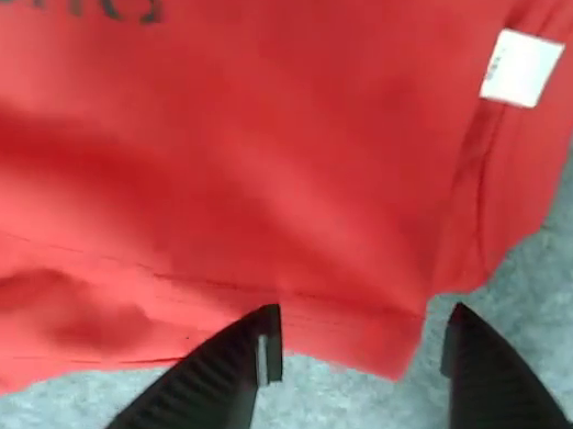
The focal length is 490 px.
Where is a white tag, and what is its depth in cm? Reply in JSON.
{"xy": [520, 68], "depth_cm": 12.3}
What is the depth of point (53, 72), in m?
0.120
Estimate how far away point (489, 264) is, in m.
0.150
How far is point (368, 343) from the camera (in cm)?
15.2
